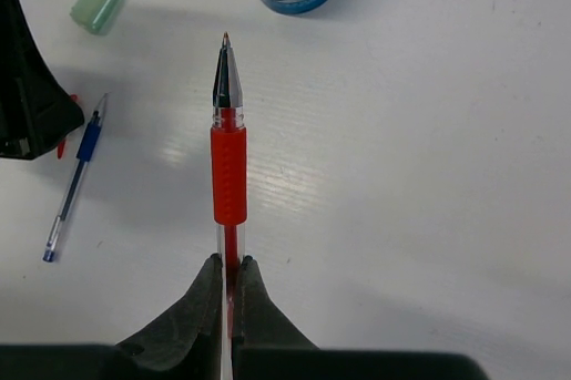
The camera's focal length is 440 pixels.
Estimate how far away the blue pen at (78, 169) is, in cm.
34.2
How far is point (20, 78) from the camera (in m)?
0.245
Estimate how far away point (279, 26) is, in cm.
30.2
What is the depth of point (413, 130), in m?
0.277
